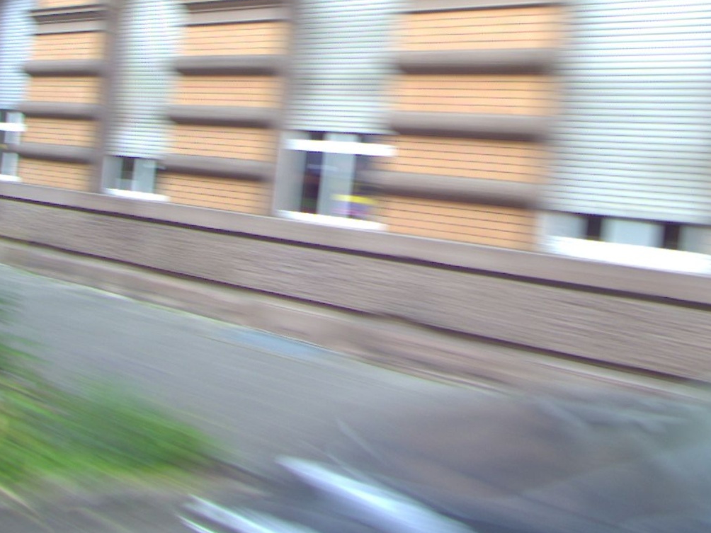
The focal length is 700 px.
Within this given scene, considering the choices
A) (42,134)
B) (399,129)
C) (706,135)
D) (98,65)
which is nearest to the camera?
(706,135)

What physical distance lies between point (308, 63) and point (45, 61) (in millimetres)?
4440

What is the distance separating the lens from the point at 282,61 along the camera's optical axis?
775 cm

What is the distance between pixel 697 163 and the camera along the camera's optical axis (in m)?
5.64

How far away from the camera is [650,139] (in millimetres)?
5838

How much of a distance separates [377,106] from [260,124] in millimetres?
1366

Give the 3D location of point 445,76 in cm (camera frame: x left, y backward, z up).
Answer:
(-85, -654, 174)

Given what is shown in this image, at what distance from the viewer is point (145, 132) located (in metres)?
9.45

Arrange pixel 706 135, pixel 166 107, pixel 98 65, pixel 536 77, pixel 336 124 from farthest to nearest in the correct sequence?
1. pixel 98 65
2. pixel 166 107
3. pixel 336 124
4. pixel 536 77
5. pixel 706 135

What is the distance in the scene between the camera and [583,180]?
6.17 m

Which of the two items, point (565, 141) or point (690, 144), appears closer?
point (690, 144)

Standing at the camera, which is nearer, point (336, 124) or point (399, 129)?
point (399, 129)

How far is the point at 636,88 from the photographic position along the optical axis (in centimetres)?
593

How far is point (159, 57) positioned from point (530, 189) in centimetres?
569

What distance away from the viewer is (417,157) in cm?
676

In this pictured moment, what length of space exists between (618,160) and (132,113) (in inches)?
258

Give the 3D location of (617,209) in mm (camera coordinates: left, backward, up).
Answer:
(-2287, -5994, 475)

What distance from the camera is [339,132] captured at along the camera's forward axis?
769 centimetres

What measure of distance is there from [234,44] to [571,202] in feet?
14.1

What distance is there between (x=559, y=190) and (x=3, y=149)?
9765 millimetres

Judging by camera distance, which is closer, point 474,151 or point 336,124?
point 474,151

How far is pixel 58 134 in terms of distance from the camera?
9955mm

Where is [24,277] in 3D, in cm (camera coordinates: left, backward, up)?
(445, -964, -14)
